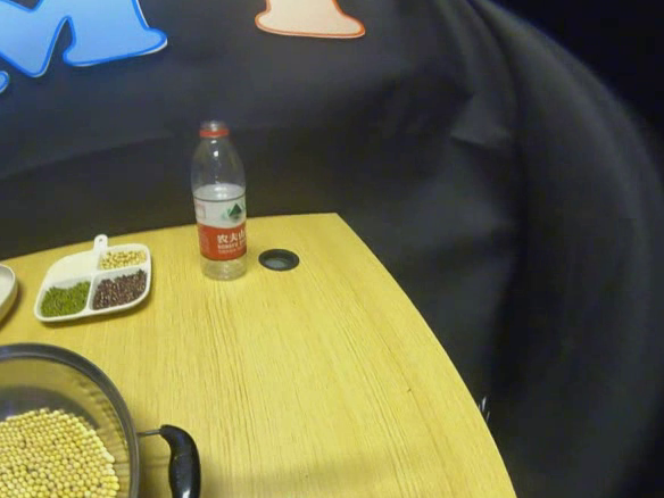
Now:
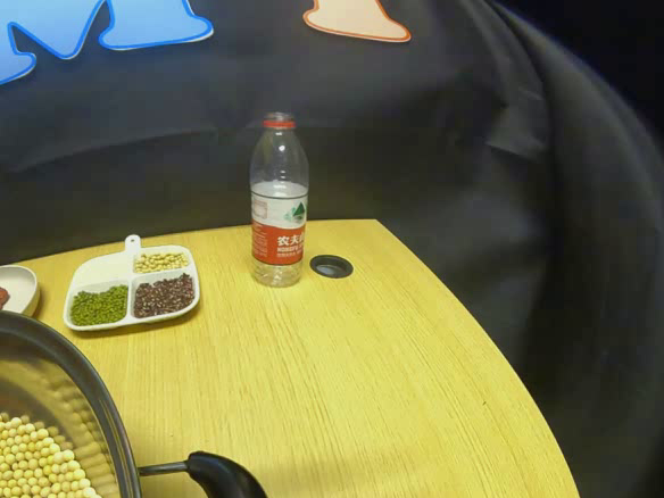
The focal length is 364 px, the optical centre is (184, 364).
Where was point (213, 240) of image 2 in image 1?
[172, 237]
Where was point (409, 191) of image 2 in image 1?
[368, 185]
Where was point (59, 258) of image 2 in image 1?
[35, 257]
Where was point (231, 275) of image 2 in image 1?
[183, 270]
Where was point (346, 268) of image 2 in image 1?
[293, 261]
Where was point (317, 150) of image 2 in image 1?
[261, 152]
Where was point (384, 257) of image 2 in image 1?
[334, 250]
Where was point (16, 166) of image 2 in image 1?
out of view
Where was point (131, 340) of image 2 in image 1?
[88, 329]
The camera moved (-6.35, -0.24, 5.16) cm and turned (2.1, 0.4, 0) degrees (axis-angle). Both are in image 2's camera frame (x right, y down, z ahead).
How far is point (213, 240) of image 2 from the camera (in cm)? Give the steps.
In image 1: (172, 237)
Lens distortion: too large to triangulate
Depth by eye ≈ 51.3 cm
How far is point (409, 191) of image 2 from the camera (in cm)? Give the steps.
In image 1: (368, 185)
Lens distortion: too large to triangulate
Depth by eye ≈ 44.7 cm
